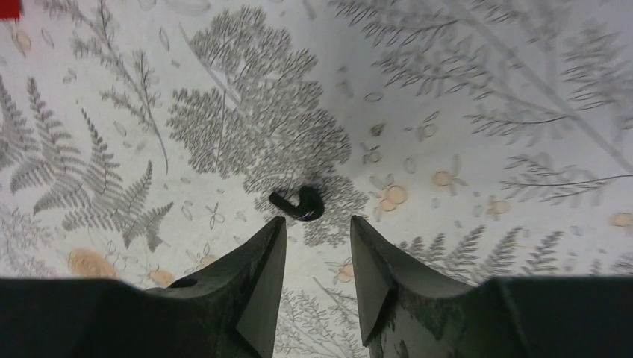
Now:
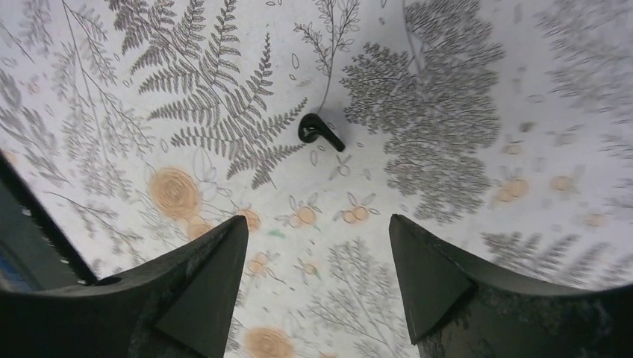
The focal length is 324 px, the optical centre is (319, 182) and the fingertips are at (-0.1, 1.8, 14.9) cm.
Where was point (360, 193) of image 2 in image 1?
[245, 234]
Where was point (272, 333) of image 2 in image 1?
out of view
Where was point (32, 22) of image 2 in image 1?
out of view
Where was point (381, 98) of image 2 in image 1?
[216, 142]
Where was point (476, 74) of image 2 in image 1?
[297, 90]
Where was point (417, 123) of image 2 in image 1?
[263, 156]
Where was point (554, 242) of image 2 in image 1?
[463, 238]
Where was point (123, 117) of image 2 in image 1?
[14, 217]
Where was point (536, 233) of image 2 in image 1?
[437, 234]
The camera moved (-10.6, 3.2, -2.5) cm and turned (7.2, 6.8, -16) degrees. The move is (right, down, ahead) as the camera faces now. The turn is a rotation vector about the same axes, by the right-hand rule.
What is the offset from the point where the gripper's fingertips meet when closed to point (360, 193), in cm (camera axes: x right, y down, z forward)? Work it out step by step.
In image 1: (245, 234)
Lens distortion: small
Corrected for the turn = (245, 234) rotated by (-7.2, -6.8, 16) degrees = (183, 249)
Disparity in x = 183 - 360 = -177 px
Pixels from centre = 183 - 319 = -136 px
Depth = (focal length * move right - pixels from centre * move ahead) / disparity = (324 * (-10.6) - (-136) * (-2.5)) / (-177) = (-3434.4 - 340) / (-177) = -3774.4 / (-177) = 21.3 cm
Right of the camera = (x - centre x) * depth / focal length = (360 - 319) * 21.3 / 324 = 2.7 cm
Down from the camera = (y - centre y) * depth / focal length = (193 - 182) * 21.3 / 324 = 0.7 cm
From the fingertips = (right, down, depth) - fingertips = (2.7, 0.7, 21.3) - (-0.1, 1.8, 14.9) = (2.8, -1.1, 6.4) cm
Between the fingers? no
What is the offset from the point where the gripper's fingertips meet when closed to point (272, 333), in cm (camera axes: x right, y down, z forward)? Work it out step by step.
In image 1: out of view, so can't triangulate
Depth by eye: about 26.2 cm
Right of the camera = (x - centre x) * depth / focal length = (272 - 319) * 26.2 / 324 = -3.8 cm
Down from the camera = (y - centre y) * depth / focal length = (333 - 182) * 26.2 / 324 = 12.2 cm
From the fingertips = (right, down, depth) - fingertips = (-3.8, 12.2, 26.2) - (-0.1, 1.8, 14.9) = (-3.7, 10.4, 11.3) cm
Between the fingers? no
